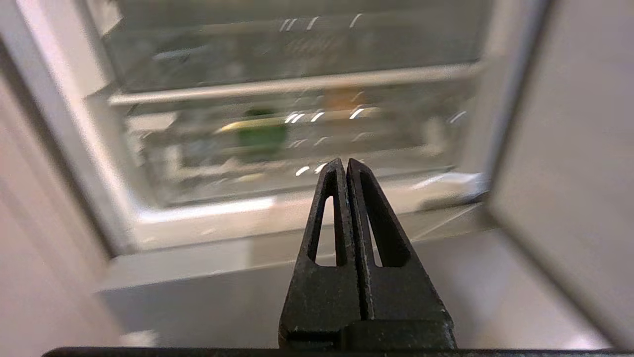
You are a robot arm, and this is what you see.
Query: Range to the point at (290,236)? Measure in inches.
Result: 19.6 in
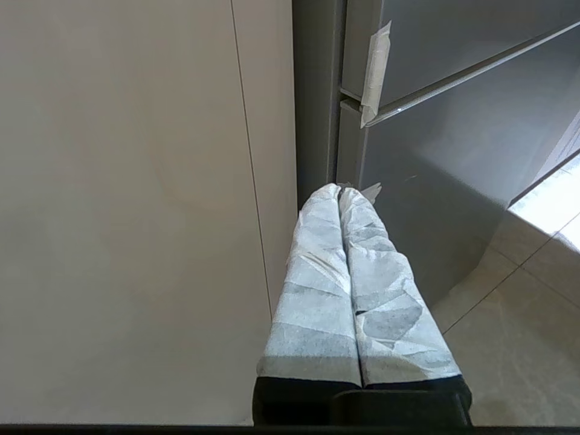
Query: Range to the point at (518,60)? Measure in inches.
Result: 22.4 in
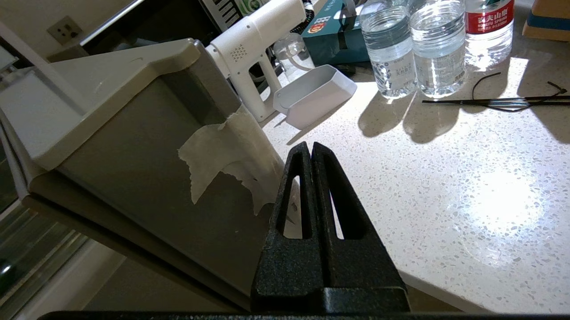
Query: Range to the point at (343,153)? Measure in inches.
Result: 20.7 in
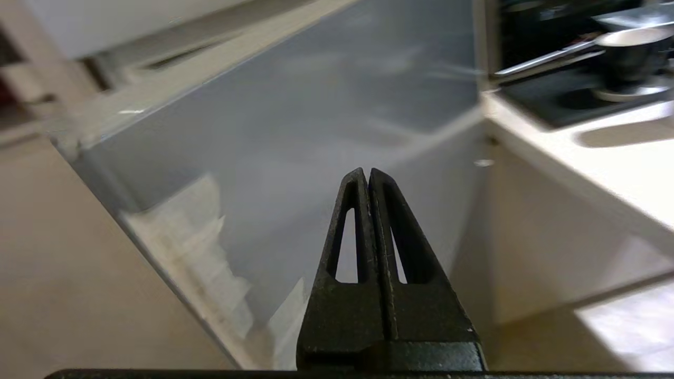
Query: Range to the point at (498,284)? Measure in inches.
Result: 43.7 in
